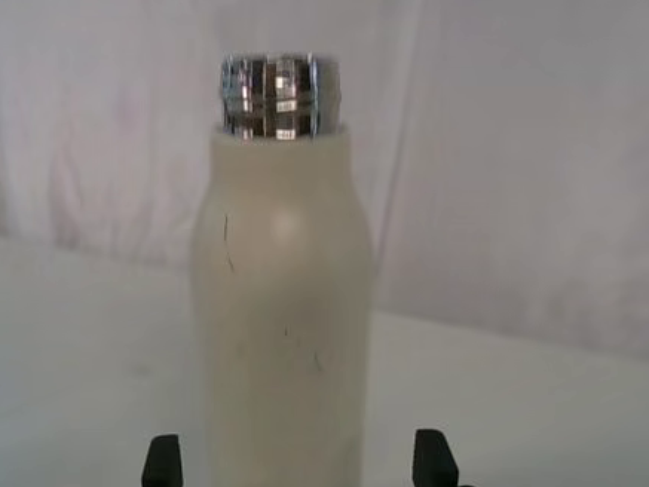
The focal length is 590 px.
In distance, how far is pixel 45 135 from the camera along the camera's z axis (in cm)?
68.7

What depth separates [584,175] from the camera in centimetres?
48.3

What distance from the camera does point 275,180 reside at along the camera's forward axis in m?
0.181

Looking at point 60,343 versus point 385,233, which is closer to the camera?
point 60,343

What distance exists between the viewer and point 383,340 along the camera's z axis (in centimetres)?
48.4

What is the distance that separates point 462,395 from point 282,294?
26.5cm

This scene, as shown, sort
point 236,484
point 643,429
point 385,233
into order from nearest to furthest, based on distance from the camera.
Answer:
point 236,484 → point 643,429 → point 385,233

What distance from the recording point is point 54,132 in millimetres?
681

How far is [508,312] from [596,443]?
18.7 cm

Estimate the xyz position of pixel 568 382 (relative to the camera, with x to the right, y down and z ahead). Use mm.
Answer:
(173, 99, 428)

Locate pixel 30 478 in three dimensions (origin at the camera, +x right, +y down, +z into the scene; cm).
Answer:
(-16.7, 13.4, 31.3)

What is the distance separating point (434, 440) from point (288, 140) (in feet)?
0.320

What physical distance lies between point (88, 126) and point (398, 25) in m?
0.373

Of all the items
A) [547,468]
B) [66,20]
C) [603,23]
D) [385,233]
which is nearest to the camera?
[547,468]

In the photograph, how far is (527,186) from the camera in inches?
19.73

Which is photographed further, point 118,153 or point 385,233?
point 118,153

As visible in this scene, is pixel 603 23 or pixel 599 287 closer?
pixel 603 23

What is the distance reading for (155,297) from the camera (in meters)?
0.551

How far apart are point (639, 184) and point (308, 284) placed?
38.1cm

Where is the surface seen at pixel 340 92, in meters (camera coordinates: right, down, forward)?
(0.014, -0.135, 0.534)

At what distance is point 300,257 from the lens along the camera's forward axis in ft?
0.602

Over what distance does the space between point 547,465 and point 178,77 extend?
1.565 feet

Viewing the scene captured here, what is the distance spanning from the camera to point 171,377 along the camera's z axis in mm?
419
